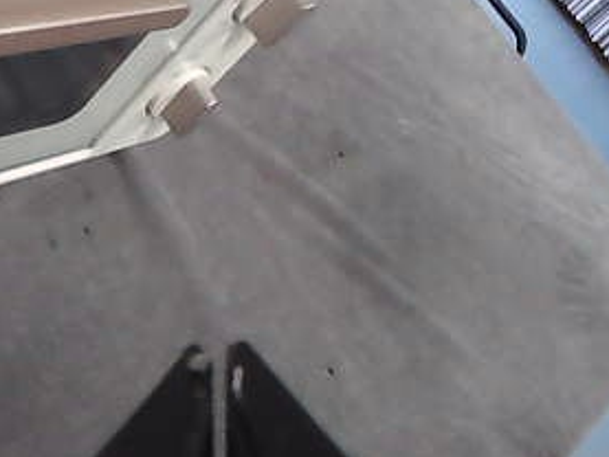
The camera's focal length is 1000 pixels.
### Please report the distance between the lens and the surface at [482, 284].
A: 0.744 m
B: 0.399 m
A: 0.744 m

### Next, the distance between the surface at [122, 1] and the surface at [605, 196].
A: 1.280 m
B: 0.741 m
B: 0.741 m

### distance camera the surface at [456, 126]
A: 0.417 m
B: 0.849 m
B: 0.849 m

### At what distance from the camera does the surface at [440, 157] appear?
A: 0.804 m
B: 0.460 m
A: 0.804 m

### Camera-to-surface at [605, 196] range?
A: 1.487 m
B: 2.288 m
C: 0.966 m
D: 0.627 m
C: 0.966 m

